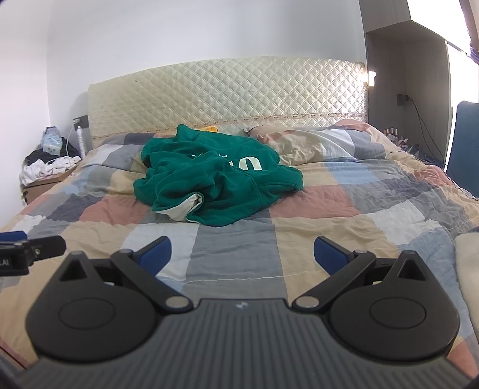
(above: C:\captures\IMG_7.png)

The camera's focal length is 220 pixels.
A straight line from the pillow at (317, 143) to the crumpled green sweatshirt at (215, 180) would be 48.9 centimetres long.
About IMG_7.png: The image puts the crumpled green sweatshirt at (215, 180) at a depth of 53.2 centimetres.
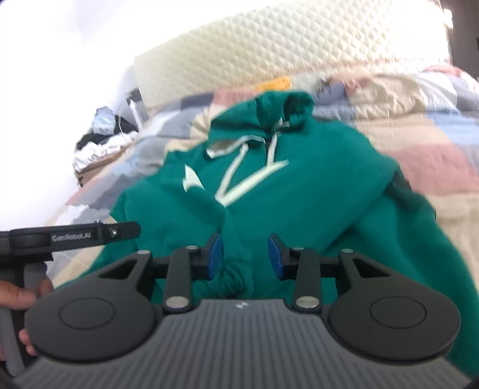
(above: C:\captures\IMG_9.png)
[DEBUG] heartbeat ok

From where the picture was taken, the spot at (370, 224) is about 21.0 centimetres away.
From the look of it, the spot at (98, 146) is 108.7 centimetres from the camera.
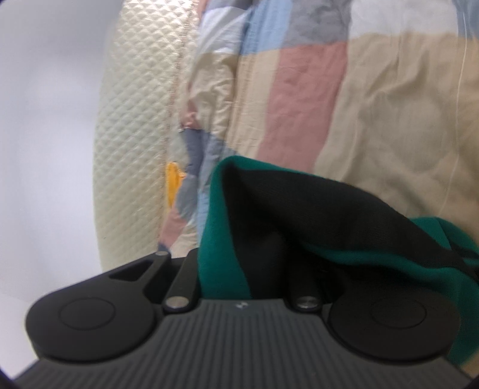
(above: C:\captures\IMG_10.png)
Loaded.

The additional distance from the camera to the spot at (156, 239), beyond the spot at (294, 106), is 79.4 centimetres.
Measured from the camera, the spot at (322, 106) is 27.0 centimetres away.
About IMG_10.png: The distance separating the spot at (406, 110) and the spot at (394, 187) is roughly 7.1 centimetres.
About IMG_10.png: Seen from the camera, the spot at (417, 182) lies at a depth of 14.5 centimetres.
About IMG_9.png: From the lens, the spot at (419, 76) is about 46.7 centimetres away.
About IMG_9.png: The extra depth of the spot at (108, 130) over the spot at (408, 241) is 99.1 centimetres.
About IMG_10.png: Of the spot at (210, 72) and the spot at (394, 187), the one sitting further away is the spot at (210, 72).
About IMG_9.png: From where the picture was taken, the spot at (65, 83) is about 102.5 centimetres away.
